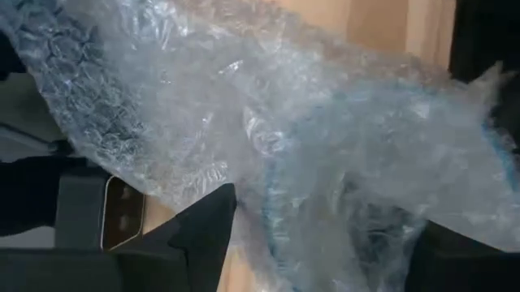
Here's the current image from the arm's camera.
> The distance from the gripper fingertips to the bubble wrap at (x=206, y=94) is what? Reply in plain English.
Looks like 0.089 m.
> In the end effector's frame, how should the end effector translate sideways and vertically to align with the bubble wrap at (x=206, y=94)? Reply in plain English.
Shift 0.044 m to the left and 0.028 m up.
